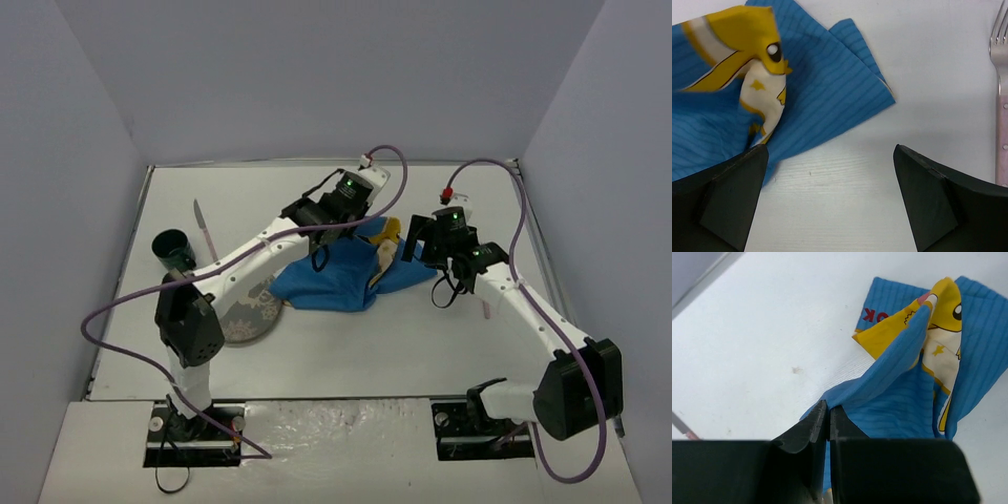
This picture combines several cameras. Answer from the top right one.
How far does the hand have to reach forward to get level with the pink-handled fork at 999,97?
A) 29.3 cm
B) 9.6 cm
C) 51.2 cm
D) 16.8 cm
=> B
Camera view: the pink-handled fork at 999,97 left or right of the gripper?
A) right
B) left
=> A
